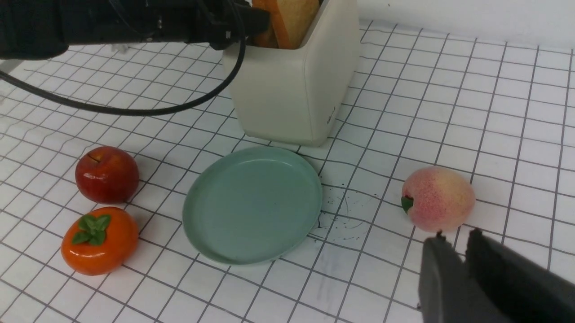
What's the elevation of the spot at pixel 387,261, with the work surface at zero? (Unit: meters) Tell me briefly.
It's 0.000 m up.
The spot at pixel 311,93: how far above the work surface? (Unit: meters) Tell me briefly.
It's 0.120 m up.
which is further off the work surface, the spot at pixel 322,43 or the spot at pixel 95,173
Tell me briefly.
The spot at pixel 322,43 is higher.
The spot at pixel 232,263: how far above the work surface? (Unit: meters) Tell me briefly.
Its height is 0.015 m.
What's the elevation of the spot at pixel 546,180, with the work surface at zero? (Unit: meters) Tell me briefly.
It's 0.000 m up.
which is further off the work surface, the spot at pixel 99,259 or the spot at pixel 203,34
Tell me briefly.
It's the spot at pixel 203,34.
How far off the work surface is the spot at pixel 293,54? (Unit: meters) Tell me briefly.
It's 0.168 m up.
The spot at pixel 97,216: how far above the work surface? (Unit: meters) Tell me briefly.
Its height is 0.063 m.
